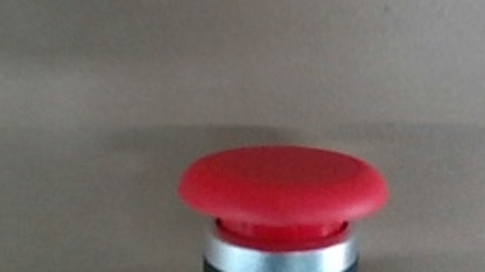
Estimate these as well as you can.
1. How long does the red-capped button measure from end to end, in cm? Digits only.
3.8
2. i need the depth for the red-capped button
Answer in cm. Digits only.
13.0
